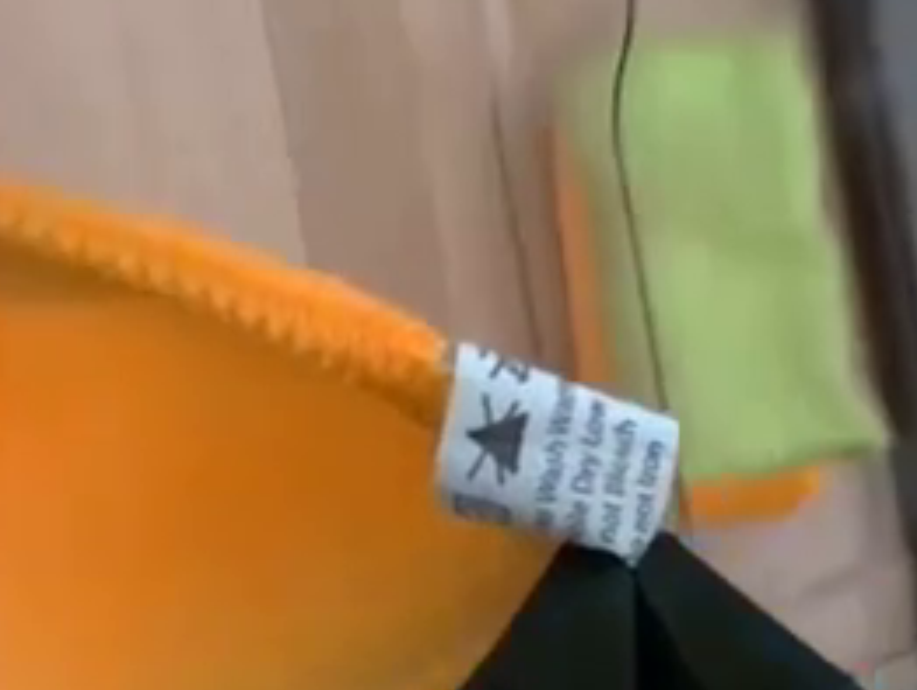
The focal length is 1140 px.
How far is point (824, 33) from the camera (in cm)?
49.4
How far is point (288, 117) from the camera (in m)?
0.380
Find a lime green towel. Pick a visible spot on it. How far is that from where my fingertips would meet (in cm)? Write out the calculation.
Where the fingertips would meet: pixel (620, 594), depth ≈ 10.9 cm
Lime green towel: pixel (747, 285), depth ≈ 38.5 cm
Forward = object depth − fingertip depth = 38.5 − 10.9 = 27.6 cm
Right of the fingertips ≈ 6.9 cm
Down from the fingertips ≈ -5.7 cm
Distance = √(forward² + right² + down²) = √(27.6² + 6.9² + (-5.7)²) = 29.0 cm
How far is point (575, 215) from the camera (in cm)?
40.5
